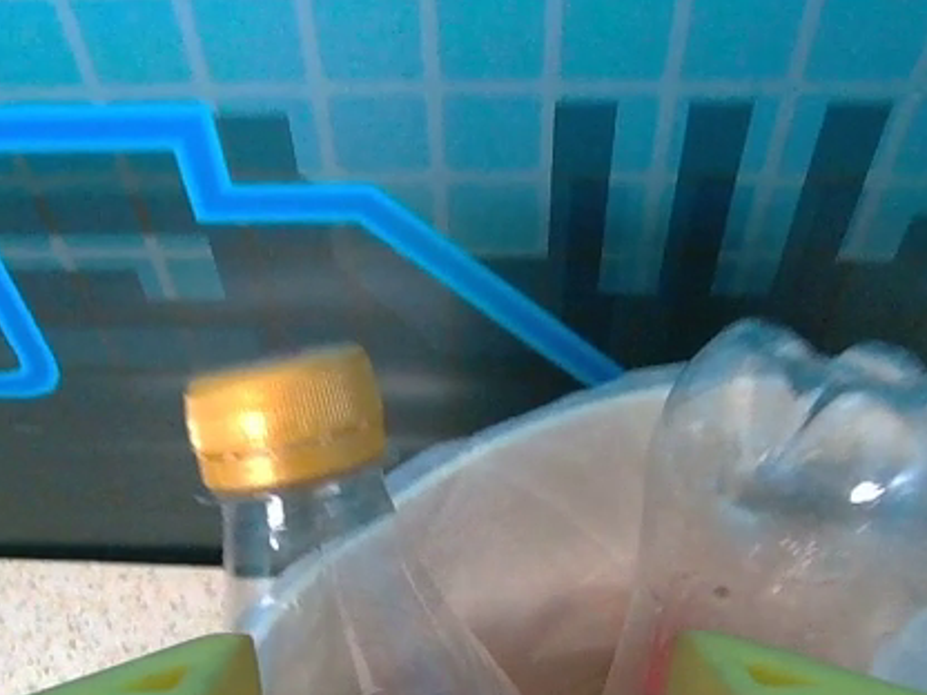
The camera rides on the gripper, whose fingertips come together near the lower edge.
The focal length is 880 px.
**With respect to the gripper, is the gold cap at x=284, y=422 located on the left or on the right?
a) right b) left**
b

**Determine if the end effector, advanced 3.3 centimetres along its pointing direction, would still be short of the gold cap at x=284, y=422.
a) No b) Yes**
b

